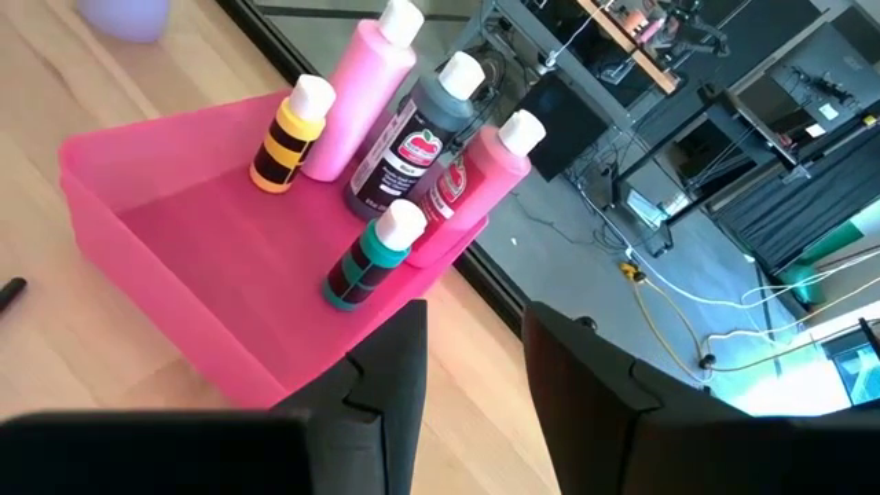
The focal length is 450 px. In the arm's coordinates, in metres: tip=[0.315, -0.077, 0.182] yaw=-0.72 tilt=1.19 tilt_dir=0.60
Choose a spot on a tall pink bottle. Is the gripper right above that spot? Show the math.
Tall pink bottle: at (366, 95)
Spot straight below the gripper: below the picture
Offset right in the picture ≈ -0.015 m
Offset up in the picture ≈ 0.255 m
Picture right, in the arm's axes = (cos(yaw), sin(yaw)) = (cos(-0.72), sin(-0.72)) = (0.752, -0.659)
Picture up, in the arm's axes = (-sin(yaw), cos(yaw)) = (0.659, 0.752)
Move = offset right · picture right + offset up · picture up = -0.015 · (0.752, -0.659) + 0.255 · (0.659, 0.752) = (0.157, 0.202) m
New position = tip + move = (0.315, -0.077) + (0.157, 0.202) = (0.472, 0.125) m
Distance to move = √(0.157² + 0.202²) = 0.256 m
Lined up (within 0.02 m)? 0.256 ≥ 0.02, so no
